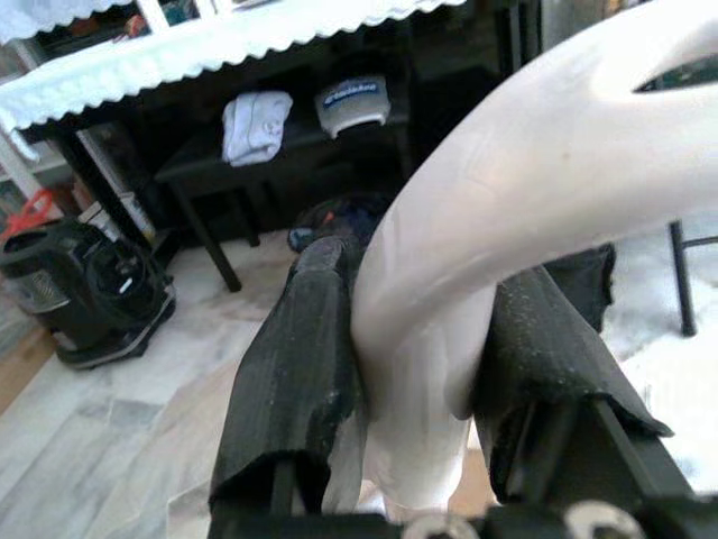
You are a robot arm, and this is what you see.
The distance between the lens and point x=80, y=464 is 1090 mm.
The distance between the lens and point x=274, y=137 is 1104 mm.
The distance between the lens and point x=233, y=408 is 62 mm.
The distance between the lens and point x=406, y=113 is 1064 mm.
